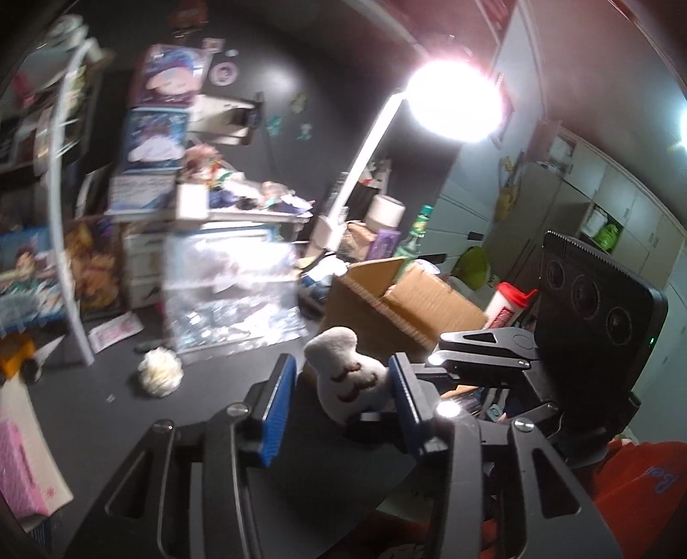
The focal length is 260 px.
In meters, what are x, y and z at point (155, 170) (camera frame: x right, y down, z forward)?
(-0.251, -0.161, 0.259)

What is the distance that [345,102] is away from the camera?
0.541 metres

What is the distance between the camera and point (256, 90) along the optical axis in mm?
394

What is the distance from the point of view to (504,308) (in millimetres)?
516

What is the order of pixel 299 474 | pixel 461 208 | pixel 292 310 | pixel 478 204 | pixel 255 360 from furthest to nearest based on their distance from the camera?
pixel 478 204, pixel 461 208, pixel 292 310, pixel 255 360, pixel 299 474

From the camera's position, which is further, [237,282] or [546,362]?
[237,282]

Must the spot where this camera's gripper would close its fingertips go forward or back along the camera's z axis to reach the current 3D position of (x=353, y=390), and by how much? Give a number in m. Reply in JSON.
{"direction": "back", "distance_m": 0.019}

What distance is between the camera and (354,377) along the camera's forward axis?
112 millimetres

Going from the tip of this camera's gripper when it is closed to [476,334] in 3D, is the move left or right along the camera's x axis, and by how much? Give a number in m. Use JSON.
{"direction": "right", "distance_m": 0.092}

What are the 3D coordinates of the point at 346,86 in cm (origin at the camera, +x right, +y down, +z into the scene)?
(1.0, -50.4, 50.8)

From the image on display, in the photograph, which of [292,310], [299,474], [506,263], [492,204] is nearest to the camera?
[299,474]

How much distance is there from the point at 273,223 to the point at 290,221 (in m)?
0.031

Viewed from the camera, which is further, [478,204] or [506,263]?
[506,263]

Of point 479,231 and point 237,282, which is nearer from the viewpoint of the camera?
point 237,282

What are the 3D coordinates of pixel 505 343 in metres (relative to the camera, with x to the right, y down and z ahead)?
(0.109, 0.035, 0.150)

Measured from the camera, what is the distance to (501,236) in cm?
239.8

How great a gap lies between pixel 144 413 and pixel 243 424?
26.1 centimetres

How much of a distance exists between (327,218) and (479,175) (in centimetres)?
133.8

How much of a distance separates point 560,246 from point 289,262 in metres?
0.401

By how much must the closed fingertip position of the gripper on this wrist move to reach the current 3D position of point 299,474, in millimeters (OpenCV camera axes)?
(-48, 170, 107)

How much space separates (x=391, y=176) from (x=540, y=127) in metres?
2.411

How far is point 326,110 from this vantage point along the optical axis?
52.7 centimetres

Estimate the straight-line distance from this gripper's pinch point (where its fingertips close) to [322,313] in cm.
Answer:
36.8

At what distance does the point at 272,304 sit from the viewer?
1.381ft

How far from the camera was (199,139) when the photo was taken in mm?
395

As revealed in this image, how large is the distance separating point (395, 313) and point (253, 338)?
0.221 metres

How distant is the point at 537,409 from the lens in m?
0.096
